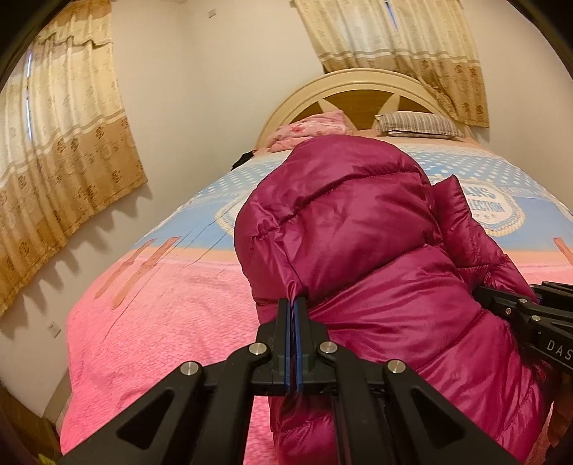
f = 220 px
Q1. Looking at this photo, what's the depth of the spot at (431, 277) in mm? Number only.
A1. 105

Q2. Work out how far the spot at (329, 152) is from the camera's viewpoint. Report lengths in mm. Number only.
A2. 165

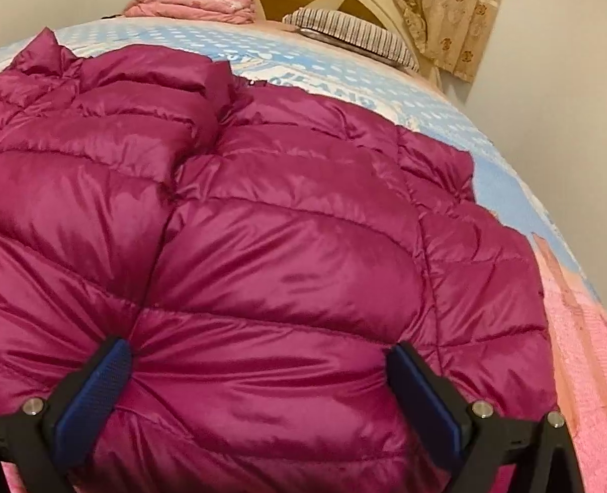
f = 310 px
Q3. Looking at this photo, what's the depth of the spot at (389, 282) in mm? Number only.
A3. 117

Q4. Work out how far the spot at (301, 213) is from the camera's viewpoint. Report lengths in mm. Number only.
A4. 117

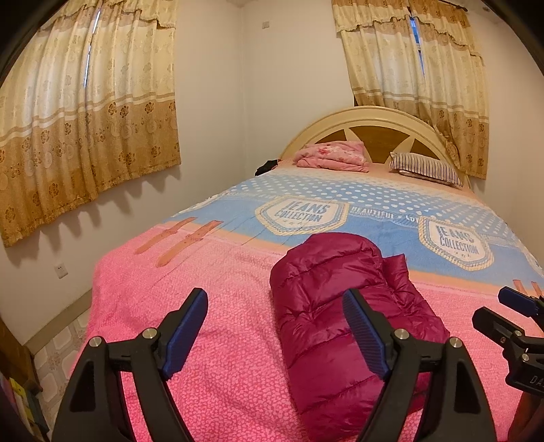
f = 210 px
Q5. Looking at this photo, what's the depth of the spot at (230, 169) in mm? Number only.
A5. 2085

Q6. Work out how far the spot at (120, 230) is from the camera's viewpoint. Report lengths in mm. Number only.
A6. 1172

